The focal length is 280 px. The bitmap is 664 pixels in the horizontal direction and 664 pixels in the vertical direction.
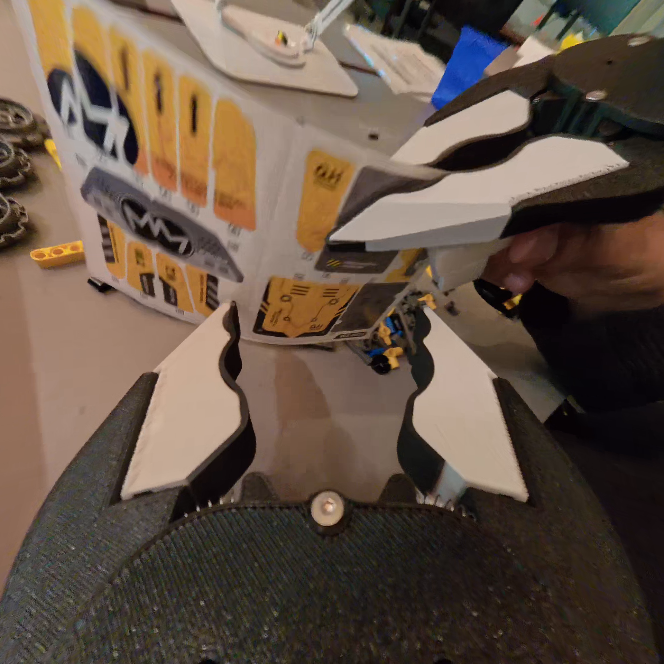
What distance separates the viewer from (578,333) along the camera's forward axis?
0.22 m

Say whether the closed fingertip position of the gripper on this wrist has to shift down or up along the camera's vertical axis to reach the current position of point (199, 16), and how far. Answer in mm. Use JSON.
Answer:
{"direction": "up", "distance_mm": 380}

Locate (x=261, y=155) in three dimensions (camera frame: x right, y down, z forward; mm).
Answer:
(-24, -59, 93)

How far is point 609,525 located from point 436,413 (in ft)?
0.74

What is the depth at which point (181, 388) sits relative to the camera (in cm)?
8.3

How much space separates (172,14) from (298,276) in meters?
0.45

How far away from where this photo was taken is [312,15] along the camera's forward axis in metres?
0.51

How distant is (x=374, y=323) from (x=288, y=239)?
0.09 meters

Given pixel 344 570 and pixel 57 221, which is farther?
pixel 57 221

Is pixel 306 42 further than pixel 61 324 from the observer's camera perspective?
Yes

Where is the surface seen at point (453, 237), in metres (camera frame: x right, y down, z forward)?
(0.046, -0.036, 0.105)

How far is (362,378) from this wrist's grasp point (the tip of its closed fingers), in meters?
0.08

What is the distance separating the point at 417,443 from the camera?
0.229 ft

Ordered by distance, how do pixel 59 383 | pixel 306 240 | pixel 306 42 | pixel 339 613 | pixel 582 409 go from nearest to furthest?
pixel 339 613 → pixel 306 240 → pixel 59 383 → pixel 582 409 → pixel 306 42

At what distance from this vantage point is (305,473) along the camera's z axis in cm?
16.9

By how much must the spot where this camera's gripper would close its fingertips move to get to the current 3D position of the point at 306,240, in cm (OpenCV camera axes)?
(-1.0, -2.4, -3.7)

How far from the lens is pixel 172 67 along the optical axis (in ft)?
0.27

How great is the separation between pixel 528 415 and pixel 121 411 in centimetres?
10.9

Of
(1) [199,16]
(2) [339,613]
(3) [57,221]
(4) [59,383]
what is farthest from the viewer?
(1) [199,16]

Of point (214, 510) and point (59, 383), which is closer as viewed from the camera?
point (214, 510)

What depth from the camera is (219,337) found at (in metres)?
0.10

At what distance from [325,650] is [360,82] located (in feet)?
2.06

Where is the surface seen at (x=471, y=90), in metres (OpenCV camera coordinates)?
(0.063, -0.110, 0.127)

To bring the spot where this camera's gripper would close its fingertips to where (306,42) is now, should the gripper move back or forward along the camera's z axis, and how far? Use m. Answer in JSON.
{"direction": "forward", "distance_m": 0.268}

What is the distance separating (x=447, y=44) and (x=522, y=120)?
2359mm

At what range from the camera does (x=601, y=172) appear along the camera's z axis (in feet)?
0.30

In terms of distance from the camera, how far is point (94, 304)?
16.6 cm
